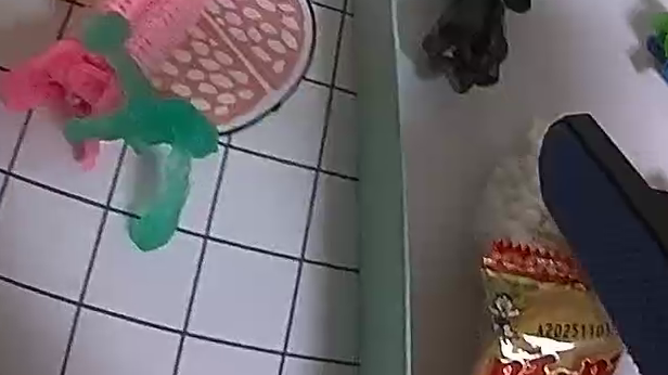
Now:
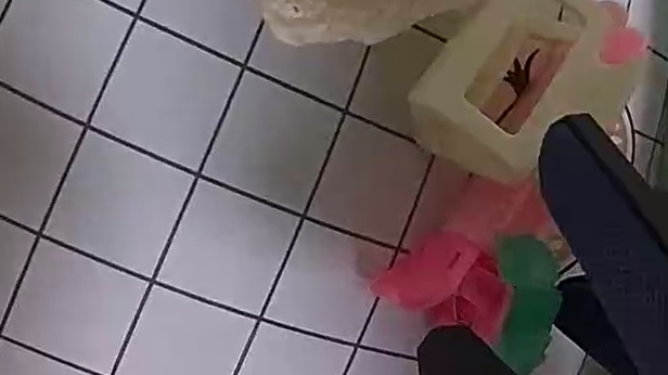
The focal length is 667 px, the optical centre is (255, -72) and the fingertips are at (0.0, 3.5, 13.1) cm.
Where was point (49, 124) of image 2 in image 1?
out of view
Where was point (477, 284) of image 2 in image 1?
[84, 78]
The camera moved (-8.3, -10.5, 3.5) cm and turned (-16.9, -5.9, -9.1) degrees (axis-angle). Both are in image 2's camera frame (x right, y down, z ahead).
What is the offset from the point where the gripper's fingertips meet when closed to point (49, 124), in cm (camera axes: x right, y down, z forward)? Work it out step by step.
In image 1: out of view, so can't triangulate
Depth by eye ~ 14.6 cm
Right of the camera ~ -4.8 cm
Down from the camera ~ 4.6 cm
Offset = (right, down, depth) - fingertips = (-4.8, 4.6, 14.6) - (0.0, 3.5, 13.1) = (-4.8, 1.1, 1.5) cm
Between the fingers? maybe
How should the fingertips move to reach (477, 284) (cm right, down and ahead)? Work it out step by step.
In image 1: (84, 78)
Lens distortion: too large to triangulate
Depth by eye ~ 13.7 cm
Right of the camera ~ 5.3 cm
Down from the camera ~ 8.5 cm
Offset = (right, down, depth) - fingertips = (5.3, 8.5, 13.7) - (0.0, 3.5, 13.1) = (5.3, 5.0, 0.6) cm
Between the fingers? no
